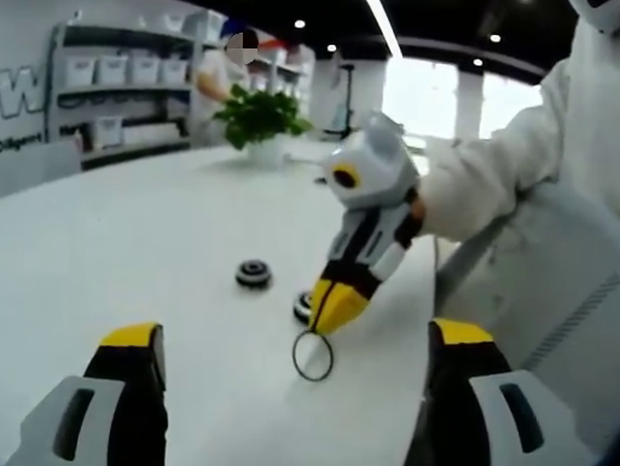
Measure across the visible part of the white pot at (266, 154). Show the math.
Real span ≈ 13.0 cm
Edges: (248, 152), (283, 152)
Apparent span = 283 - 248 = 35 px
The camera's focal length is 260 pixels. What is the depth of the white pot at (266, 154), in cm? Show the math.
Distance from the camera = focal length · real span / apparent span = 260 · 13.0 / 35 = 96.6 cm
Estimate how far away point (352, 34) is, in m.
4.02
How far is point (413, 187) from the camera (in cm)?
22.0
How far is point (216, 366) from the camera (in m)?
0.18
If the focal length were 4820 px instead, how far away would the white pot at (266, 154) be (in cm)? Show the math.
Distance from the camera = focal length · real span / apparent span = 4820 · 13.0 / 35 = 1790.3 cm
